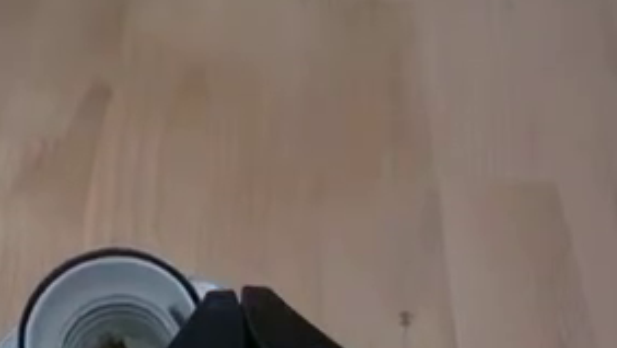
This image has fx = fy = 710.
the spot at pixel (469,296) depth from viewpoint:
0.248 m.
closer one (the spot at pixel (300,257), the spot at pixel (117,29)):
The spot at pixel (300,257).
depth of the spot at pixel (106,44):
0.302 m.
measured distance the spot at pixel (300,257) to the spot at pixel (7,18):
0.176 m.
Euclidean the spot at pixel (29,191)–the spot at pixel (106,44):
0.081 m.
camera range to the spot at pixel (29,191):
0.253 m.
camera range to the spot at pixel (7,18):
0.306 m.
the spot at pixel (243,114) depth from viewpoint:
0.285 m.
